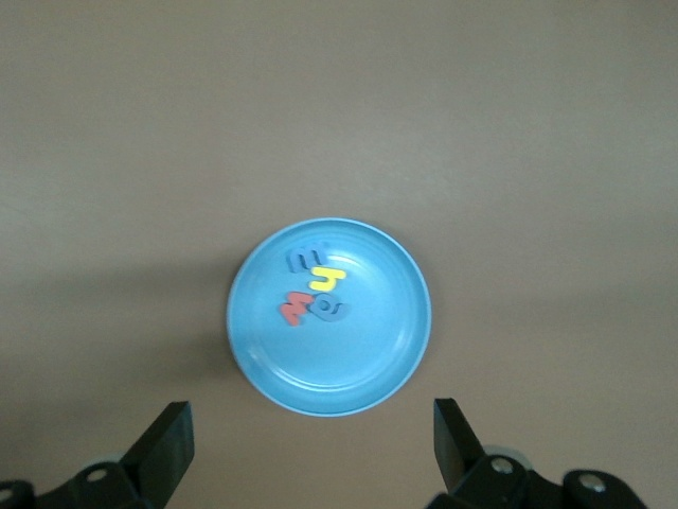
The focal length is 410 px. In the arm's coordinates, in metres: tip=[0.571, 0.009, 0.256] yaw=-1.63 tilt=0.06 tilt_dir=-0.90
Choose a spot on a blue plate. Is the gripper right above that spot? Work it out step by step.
Blue plate: pixel (328, 313)
Going straight down, the gripper lands at: (317, 297)
Offset right in the picture ≈ 0.011 m
Offset up in the picture ≈ -0.017 m
Picture right, in the arm's axes = (cos(yaw), sin(yaw)) = (cos(-1.63), sin(-1.63)) = (-0.059, -0.998)
Picture up, in the arm's axes = (-sin(yaw), cos(yaw)) = (0.998, -0.059)
Move = offset right × picture right + offset up × picture up = 0.011 × (-0.059, -0.998) + (-0.017) × (0.998, -0.059) = (-0.018, -0.010) m
New position = tip + move = (0.571, 0.009) + (-0.018, -0.010) = (0.553, -0.001) m
Length of the move = √((-0.018)² + (-0.010)²) = 0.021 m
Lined up (within 0.02 m)? 0.021 ≥ 0.02, so no
